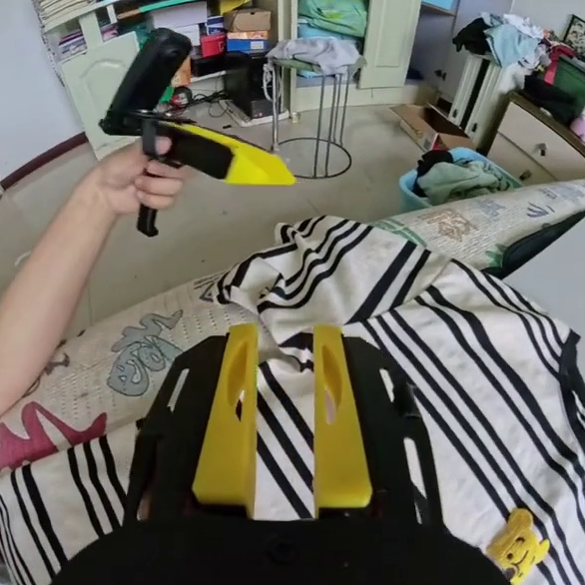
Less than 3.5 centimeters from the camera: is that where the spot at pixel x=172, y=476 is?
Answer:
no
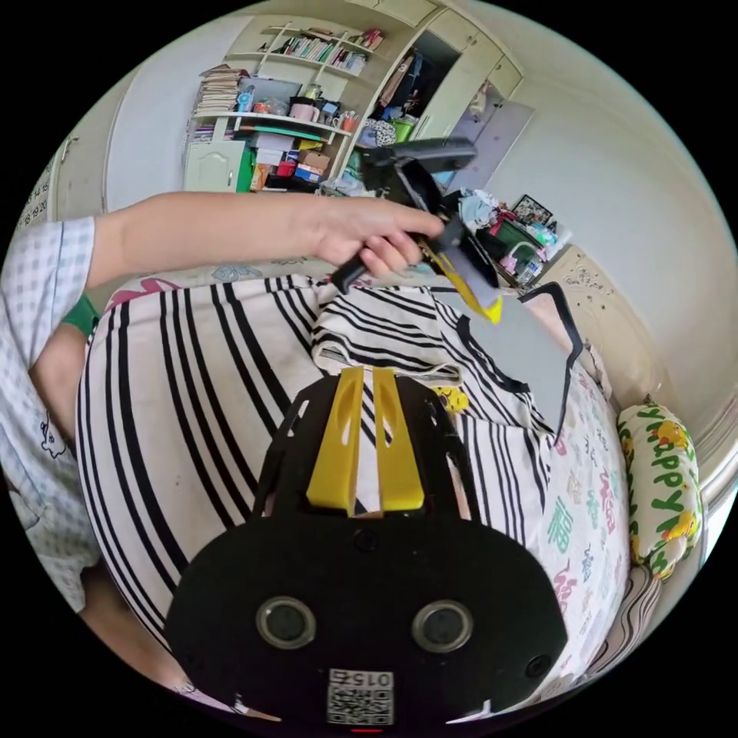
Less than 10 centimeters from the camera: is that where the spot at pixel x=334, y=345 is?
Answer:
no
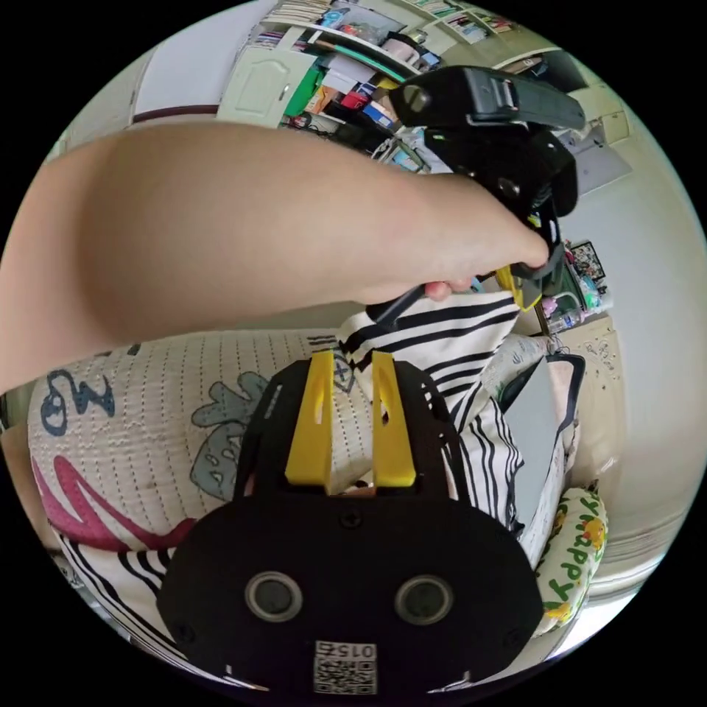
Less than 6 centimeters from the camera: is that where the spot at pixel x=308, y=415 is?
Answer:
no
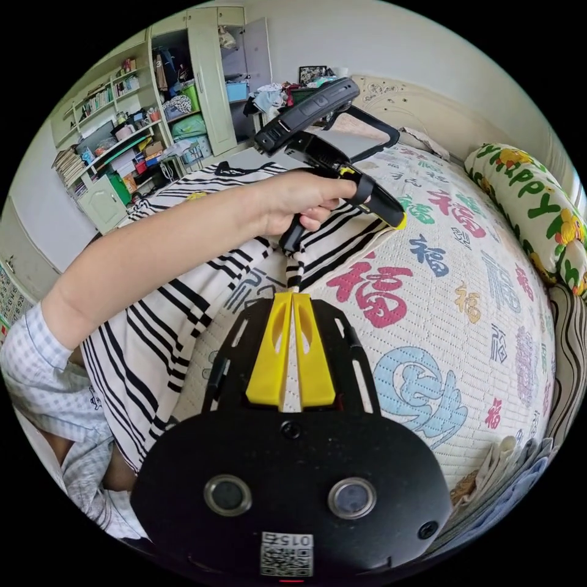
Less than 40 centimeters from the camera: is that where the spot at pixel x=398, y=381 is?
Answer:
yes
